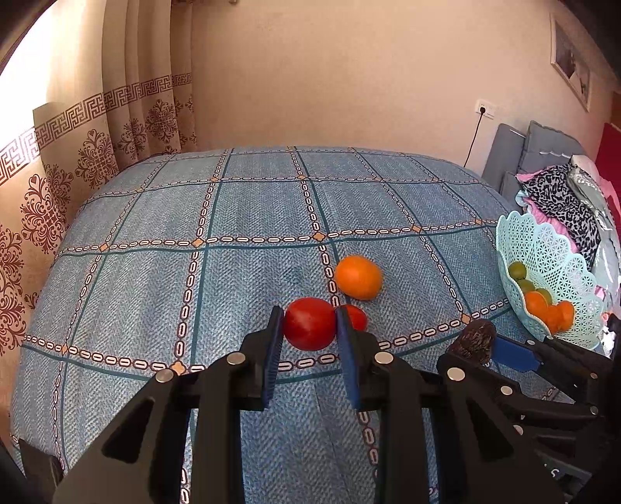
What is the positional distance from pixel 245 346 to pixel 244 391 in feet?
0.074

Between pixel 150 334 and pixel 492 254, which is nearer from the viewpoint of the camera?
pixel 150 334

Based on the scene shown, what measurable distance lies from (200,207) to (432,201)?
1.095 feet

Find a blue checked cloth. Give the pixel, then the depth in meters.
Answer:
(252, 217), 0.265 meters

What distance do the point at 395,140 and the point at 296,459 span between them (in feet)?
4.219

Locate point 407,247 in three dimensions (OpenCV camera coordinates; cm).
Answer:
(11.3, -0.8, 25.5)

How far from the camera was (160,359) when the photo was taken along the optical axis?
0.463ft

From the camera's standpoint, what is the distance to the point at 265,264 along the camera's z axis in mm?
219

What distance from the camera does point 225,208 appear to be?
0.881 ft

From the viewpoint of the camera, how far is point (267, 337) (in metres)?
0.094

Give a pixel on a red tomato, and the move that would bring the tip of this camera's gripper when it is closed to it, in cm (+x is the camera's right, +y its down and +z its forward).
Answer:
(309, 322), offset (0.1, -0.2, -1.8)

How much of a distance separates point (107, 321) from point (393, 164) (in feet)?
1.662

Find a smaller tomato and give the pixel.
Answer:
[356,316]

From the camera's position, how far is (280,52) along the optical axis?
2.385 feet

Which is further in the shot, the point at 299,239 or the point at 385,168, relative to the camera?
the point at 385,168

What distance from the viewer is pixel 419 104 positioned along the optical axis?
3.060 ft

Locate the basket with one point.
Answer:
(543,240)

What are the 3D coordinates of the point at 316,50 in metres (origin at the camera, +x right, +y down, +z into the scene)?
(0.039, -0.864, 0.736)

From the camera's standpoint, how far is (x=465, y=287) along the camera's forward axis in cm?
21.9

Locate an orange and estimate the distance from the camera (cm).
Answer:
(359, 277), 18.8 cm

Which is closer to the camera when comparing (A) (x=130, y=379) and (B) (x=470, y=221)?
(A) (x=130, y=379)

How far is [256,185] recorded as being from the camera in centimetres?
31.5
